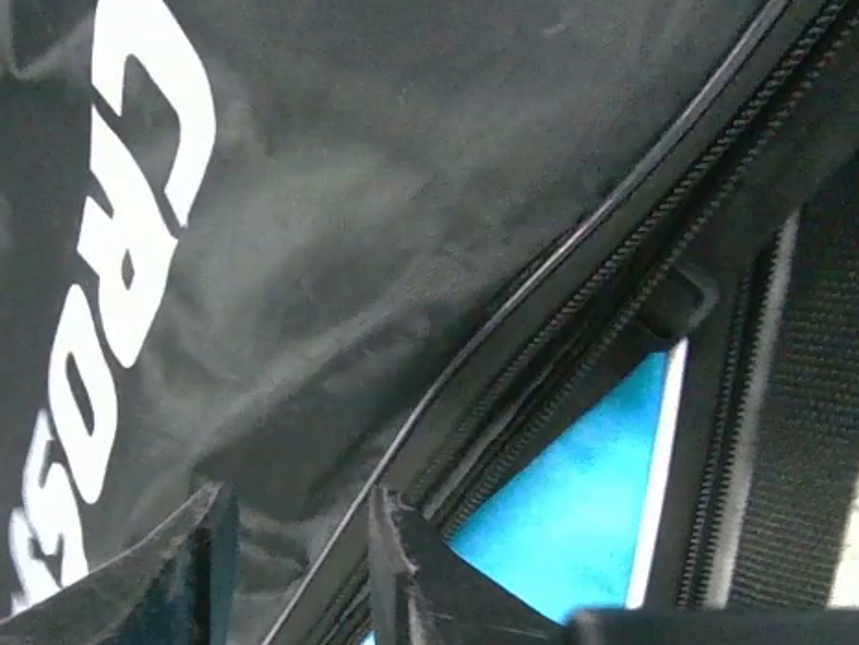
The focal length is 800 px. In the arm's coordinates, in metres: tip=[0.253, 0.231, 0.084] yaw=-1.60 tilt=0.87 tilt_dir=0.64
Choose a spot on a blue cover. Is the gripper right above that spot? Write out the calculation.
Blue cover: at (573, 496)
Spot straight below the gripper: (403, 462)
Offset right in the picture ≈ 0.029 m
Offset up in the picture ≈ -0.009 m
Picture right, in the arm's axes = (cos(yaw), sin(yaw)) = (cos(-1.60), sin(-1.60)) = (-0.029, -1.000)
Picture up, in the arm's axes = (-sin(yaw), cos(yaw)) = (1.000, -0.029)
Move = offset right × picture right + offset up × picture up = 0.029 × (-0.029, -1.000) + (-0.009) × (1.000, -0.029) = (-0.010, -0.029) m
New position = tip + move = (0.253, 0.231) + (-0.010, -0.029) = (0.243, 0.202) m
Distance to move = √((-0.010)² + (-0.029)²) = 0.031 m
Lined up (within 0.02 m)? 0.031 ≥ 0.02, so no
